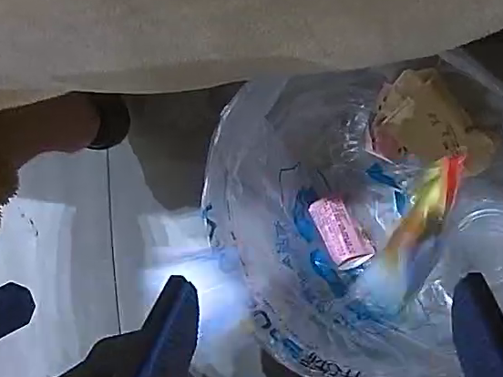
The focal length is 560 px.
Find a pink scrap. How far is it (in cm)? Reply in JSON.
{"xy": [342, 231], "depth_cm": 48.0}
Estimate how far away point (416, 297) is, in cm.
46.5
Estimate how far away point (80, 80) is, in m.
0.191
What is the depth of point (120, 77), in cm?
18.9
